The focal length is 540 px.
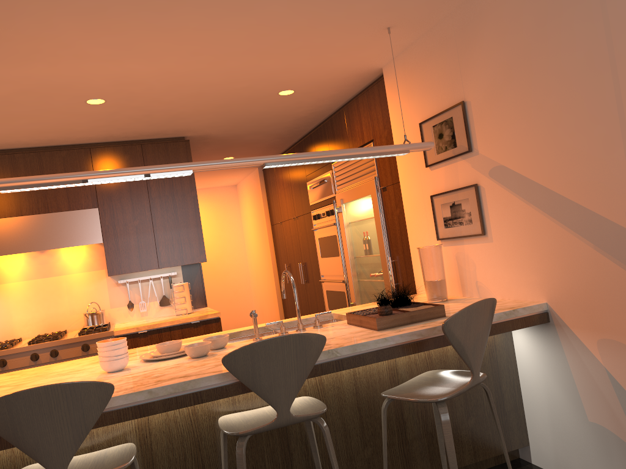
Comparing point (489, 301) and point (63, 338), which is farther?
point (63, 338)

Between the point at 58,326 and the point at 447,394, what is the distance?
3968 mm

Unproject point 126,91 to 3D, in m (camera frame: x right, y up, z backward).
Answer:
(-1.26, 0.97, -3.67)

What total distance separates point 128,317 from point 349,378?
3161mm

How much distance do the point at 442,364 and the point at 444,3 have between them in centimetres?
197

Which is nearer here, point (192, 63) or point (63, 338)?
point (192, 63)

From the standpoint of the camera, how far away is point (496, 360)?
9.72 ft

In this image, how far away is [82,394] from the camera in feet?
5.92

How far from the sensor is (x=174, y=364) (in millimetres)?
2540

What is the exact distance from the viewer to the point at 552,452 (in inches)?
111

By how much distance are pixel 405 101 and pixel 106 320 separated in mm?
3395

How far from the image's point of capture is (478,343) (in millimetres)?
2229

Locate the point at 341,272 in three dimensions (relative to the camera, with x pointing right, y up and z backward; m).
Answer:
(0.28, -0.38, -5.35)

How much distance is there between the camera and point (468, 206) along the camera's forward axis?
3.20 m

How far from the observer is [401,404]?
276cm

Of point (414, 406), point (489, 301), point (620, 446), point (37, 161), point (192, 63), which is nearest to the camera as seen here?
point (489, 301)

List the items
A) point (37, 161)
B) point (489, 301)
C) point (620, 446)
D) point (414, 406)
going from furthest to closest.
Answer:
1. point (37, 161)
2. point (414, 406)
3. point (620, 446)
4. point (489, 301)

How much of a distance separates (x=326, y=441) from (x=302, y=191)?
4176 millimetres

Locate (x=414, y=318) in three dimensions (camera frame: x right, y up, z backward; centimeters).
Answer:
(50, -42, -269)

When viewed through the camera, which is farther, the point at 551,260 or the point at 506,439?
the point at 506,439

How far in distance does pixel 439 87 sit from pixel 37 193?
3.50 m

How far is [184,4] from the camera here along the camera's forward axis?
8.44 feet

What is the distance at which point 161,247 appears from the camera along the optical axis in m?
5.02
